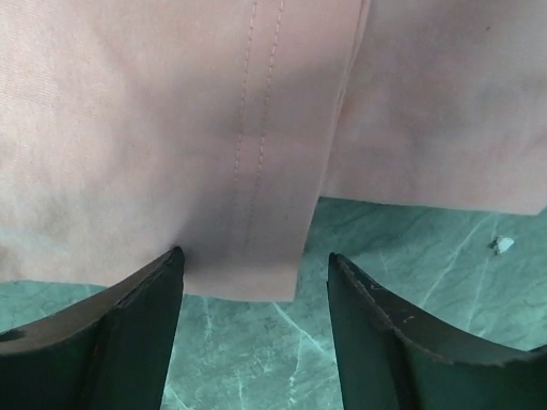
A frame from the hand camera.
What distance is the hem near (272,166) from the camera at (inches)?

Somewhere near 5.3 in.

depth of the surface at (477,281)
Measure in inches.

About 6.7 in.

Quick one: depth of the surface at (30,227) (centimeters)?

Somewhere near 13.9 cm.

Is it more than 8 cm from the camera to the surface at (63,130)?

Yes.

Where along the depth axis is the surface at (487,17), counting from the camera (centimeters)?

11.7 cm.

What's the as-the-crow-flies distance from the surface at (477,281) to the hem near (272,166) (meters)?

Best guess: 0.101 m.

